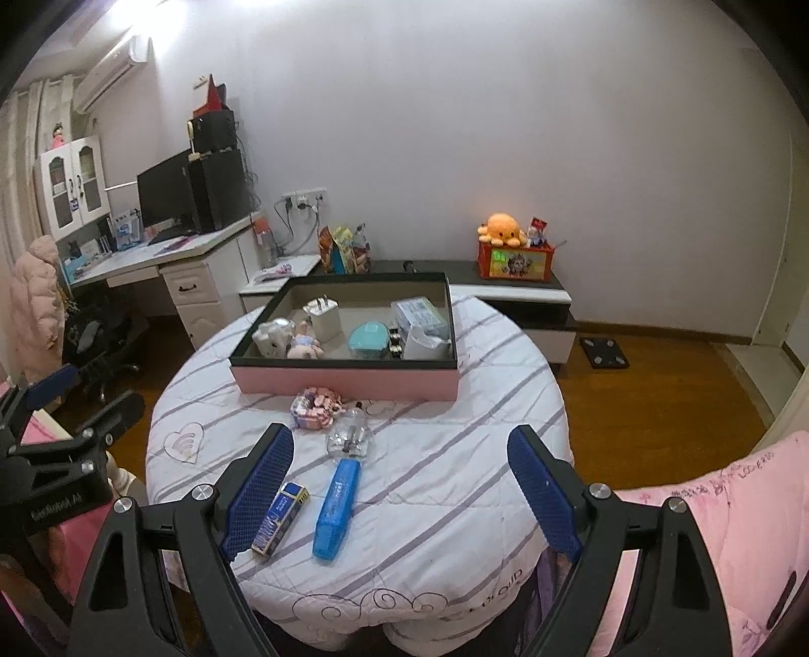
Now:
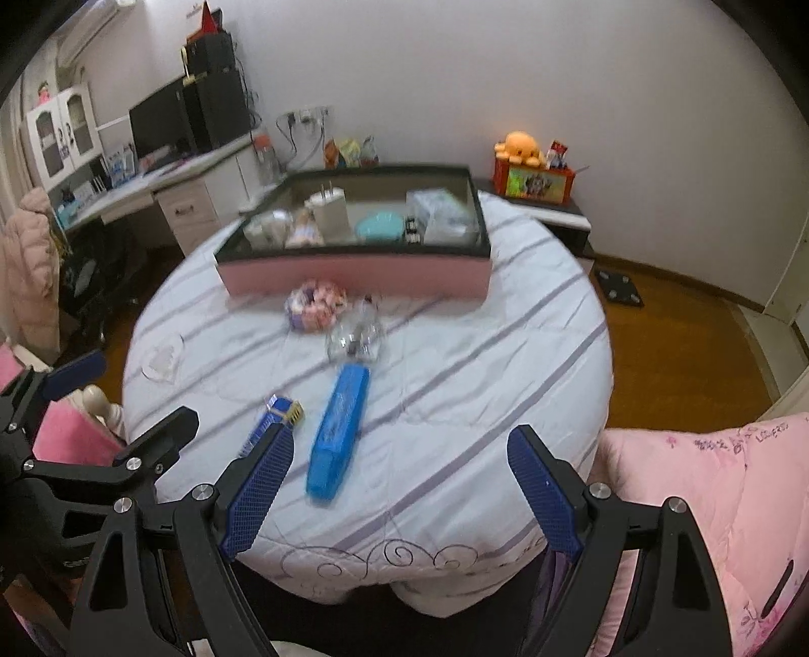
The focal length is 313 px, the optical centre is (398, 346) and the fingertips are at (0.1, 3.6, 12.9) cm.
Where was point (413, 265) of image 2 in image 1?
[395, 375]
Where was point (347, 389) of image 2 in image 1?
[343, 478]
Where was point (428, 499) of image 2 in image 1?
[406, 559]
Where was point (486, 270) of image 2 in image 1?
[454, 377]
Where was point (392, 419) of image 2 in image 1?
[378, 501]
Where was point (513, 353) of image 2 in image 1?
[476, 445]
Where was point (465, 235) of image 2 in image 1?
[438, 347]
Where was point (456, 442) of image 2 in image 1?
[428, 517]
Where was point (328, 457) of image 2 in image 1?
[329, 528]
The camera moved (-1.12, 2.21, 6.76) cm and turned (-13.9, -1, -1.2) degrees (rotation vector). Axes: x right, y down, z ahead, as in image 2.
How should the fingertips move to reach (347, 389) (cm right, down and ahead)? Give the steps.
Same point in image 1: (343, 478)
Lens distortion: small
With the camera's turn undone = (343, 478) rotated by (13.9, 1, 1.2) degrees = (350, 394)
Shift in y = 394 - 389 = 5 px, too small to triangulate
Depth ≈ 22.1 cm
Right of the camera = (x - centre x) × depth / focal length = (347 - 398) × 22.1 / 313 = -3.6 cm
Down from the camera = (y - centre y) × depth / focal length = (389 - 346) × 22.1 / 313 = 3.0 cm
From the fingertips = (right, down, depth) - fingertips = (-3.6, 3.0, 22.1) - (0.1, 3.6, 12.9) = (-3.7, -0.6, 9.2) cm
Is that point where the fingertips would close? no
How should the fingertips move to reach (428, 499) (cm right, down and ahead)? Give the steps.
Same point in image 1: (406, 559)
Lens distortion: too large to triangulate
Depth ≈ 17.4 cm
Right of the camera ≈ 1.8 cm
Down from the camera ≈ 9.3 cm
From the fingertips = (right, down, depth) - fingertips = (1.8, 9.3, 17.4) - (0.1, 3.6, 12.9) = (1.7, 5.7, 4.5) cm
Is that point where the fingertips would close? no
